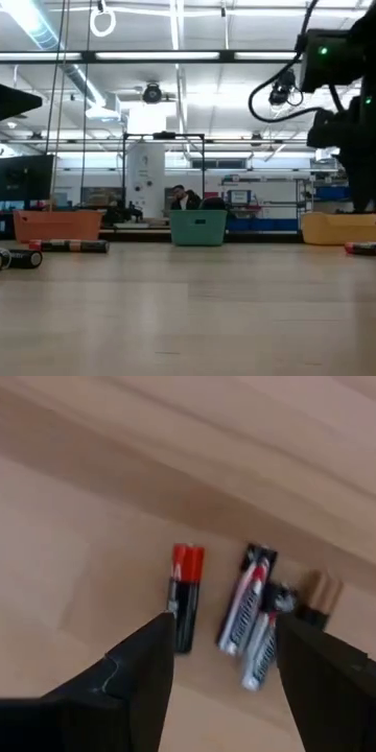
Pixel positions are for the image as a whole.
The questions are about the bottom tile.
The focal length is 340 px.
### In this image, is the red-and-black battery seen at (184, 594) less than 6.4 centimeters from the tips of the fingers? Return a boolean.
true

